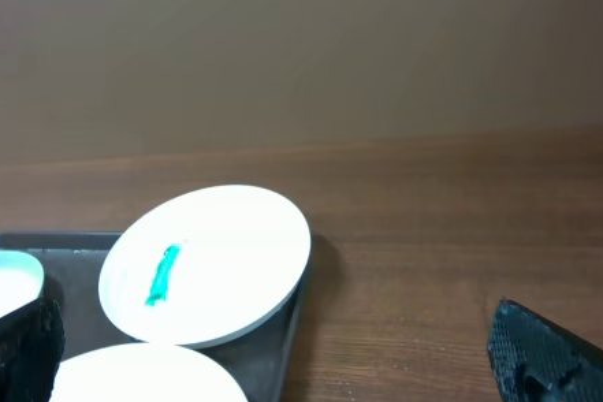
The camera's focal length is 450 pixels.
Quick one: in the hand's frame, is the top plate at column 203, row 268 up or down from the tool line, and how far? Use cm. Down 18 cm
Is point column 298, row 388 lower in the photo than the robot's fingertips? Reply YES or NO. YES
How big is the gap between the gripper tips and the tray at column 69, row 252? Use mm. 439 mm
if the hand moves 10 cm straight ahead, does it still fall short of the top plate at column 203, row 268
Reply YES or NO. YES
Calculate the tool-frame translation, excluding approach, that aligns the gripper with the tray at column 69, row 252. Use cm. Left 22 cm and down 22 cm
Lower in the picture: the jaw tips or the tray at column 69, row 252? The jaw tips
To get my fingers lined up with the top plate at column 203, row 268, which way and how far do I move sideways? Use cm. Left 7 cm
